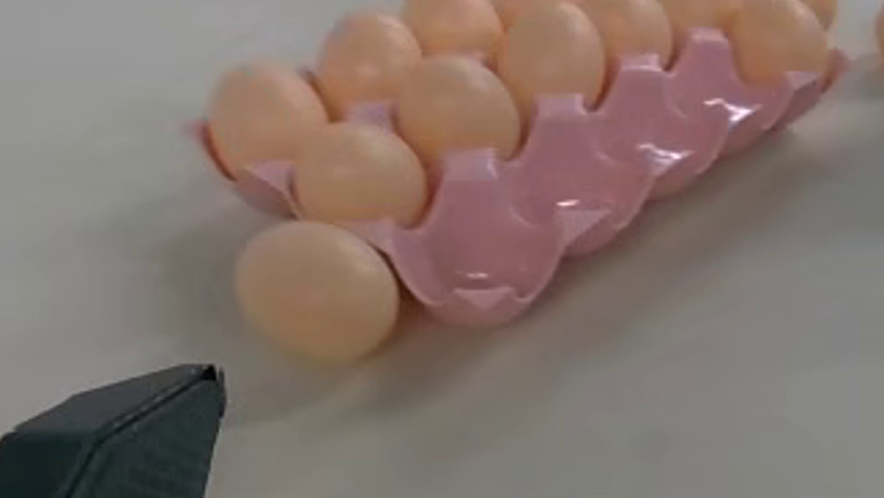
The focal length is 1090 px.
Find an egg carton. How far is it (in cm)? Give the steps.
Position in the image: (499, 225)
Endpoints: (564, 97), (641, 207)
Apparent span = sqrt((641 - 564)^2 + (207 - 97)^2) = 134 px
Physical span ≈ 4.0 cm
Depth = focal length * physical span / apparent span = 1090 * 4.0 / 134 = 32.5 cm
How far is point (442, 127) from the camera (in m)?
0.30
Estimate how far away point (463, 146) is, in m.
0.30
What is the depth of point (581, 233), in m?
0.31
